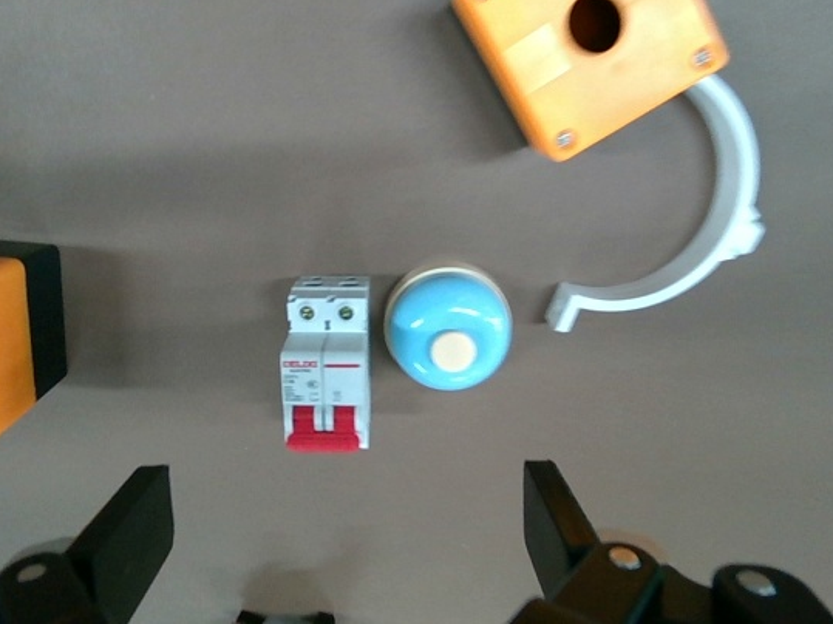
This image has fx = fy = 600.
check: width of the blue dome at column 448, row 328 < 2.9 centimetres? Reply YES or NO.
NO
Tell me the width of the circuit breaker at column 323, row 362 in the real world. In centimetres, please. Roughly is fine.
4 centimetres
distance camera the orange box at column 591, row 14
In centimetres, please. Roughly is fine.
22 centimetres
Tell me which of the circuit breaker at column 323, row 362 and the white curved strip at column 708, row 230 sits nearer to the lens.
The circuit breaker
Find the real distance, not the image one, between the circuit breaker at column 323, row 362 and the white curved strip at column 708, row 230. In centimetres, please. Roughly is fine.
20 centimetres
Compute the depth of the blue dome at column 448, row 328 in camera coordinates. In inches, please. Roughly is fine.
11 inches
